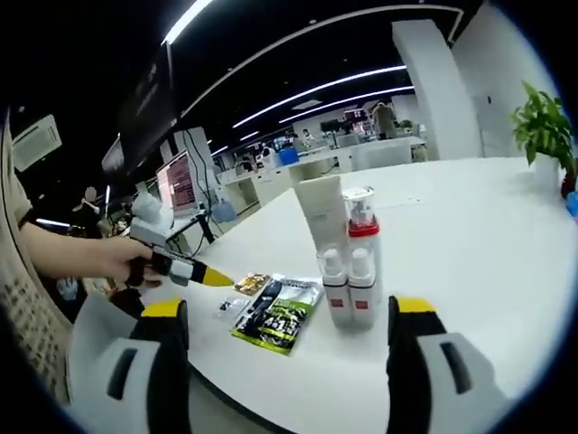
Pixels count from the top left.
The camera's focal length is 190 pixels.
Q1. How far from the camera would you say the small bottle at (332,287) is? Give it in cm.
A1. From the lens, the small bottle at (332,287) is about 19.6cm away.

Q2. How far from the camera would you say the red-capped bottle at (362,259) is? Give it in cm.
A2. From the lens, the red-capped bottle at (362,259) is about 17.2cm away.

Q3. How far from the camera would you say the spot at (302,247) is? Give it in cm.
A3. From the lens, the spot at (302,247) is about 46.2cm away.

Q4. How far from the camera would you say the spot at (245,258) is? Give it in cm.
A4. From the lens, the spot at (245,258) is about 50.1cm away.

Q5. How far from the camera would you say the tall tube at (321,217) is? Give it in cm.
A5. From the lens, the tall tube at (321,217) is about 23.1cm away.

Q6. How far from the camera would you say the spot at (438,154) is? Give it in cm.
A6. From the lens, the spot at (438,154) is about 181.6cm away.

